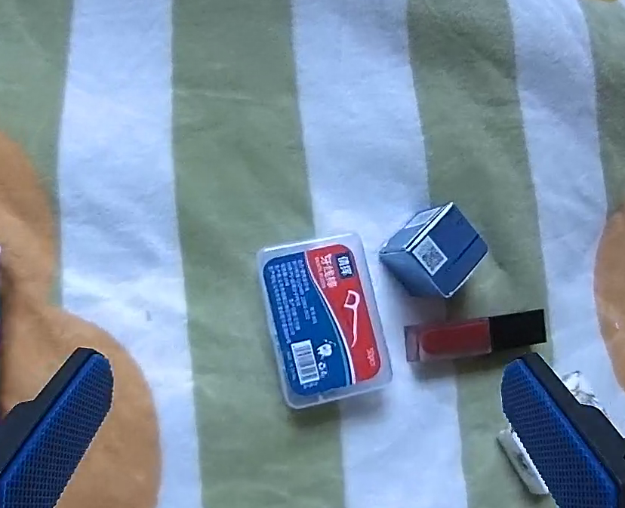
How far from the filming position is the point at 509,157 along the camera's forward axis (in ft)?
0.839

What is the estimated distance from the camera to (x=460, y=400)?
0.782ft

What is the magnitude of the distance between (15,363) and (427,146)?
9.86 inches

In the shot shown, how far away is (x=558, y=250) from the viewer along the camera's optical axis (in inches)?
10.27

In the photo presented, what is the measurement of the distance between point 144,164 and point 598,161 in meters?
0.282

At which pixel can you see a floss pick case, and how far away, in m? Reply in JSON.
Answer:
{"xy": [324, 320], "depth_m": 0.210}

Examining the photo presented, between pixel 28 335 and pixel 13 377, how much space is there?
2.4 cm

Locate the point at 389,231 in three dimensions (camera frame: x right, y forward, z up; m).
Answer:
(0.042, 0.248, 0.012)

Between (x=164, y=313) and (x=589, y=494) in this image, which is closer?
(x=589, y=494)

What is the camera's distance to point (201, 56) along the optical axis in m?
0.236

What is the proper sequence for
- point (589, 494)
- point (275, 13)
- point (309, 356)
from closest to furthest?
point (589, 494) < point (309, 356) < point (275, 13)

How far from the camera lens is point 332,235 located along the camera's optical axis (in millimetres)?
242

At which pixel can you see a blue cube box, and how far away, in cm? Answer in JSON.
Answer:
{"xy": [434, 250], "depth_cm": 21.8}

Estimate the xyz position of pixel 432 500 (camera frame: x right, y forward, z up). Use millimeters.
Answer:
(65, 220, -134)

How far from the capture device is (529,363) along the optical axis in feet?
0.315

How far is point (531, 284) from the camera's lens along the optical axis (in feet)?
0.842

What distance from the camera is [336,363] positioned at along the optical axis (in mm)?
207

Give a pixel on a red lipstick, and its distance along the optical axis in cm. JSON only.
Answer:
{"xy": [475, 337], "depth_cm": 23.2}

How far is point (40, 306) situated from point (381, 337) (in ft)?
0.560

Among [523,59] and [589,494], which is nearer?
[589,494]
